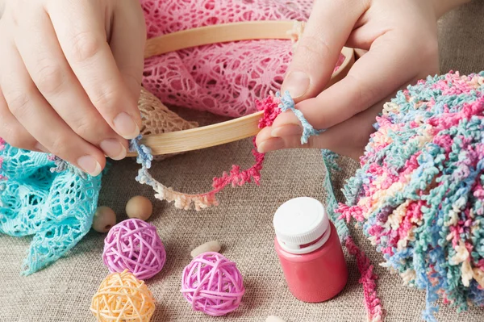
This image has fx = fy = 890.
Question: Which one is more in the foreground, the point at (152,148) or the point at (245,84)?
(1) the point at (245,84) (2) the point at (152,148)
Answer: 2

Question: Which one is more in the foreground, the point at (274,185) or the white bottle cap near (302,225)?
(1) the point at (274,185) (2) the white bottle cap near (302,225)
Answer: 2

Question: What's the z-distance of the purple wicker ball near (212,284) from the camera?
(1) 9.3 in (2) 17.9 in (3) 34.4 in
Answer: 2

